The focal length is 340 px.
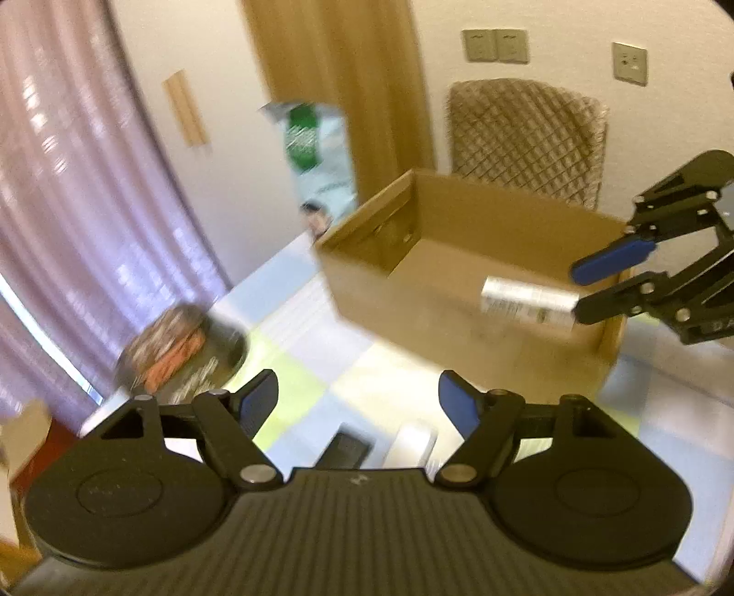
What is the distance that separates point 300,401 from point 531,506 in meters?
0.37

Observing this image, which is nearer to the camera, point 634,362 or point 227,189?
point 634,362

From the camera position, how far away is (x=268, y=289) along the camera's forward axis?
56.0 centimetres

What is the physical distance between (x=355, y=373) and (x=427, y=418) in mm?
106

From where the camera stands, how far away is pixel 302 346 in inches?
17.84

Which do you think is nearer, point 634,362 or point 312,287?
point 634,362

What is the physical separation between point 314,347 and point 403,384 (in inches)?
5.25

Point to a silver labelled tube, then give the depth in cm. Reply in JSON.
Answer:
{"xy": [528, 300], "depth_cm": 35.7}

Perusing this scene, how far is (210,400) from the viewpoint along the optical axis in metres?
0.09

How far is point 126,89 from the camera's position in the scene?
83.6 centimetres

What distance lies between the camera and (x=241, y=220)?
952 millimetres

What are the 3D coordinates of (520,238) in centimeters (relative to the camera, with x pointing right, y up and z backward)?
(22.2, 7.4, -43.0)

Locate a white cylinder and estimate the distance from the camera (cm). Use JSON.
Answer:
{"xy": [411, 443], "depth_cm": 31.1}

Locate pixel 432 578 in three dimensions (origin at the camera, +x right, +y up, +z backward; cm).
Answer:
(1.0, -3.9, -3.4)

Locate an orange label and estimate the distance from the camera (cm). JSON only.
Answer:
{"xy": [184, 349], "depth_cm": 37.9}

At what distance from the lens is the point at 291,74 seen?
0.52m

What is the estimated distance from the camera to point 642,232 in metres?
0.14

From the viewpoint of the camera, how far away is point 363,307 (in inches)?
15.79

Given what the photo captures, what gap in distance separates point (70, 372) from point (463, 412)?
1.53m

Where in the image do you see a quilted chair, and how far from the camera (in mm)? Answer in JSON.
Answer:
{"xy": [528, 133], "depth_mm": 673}

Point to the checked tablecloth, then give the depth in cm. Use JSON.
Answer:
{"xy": [317, 362], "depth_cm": 42.7}

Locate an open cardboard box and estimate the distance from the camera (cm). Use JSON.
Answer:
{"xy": [367, 271], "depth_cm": 33.8}

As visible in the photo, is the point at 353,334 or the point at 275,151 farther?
the point at 275,151
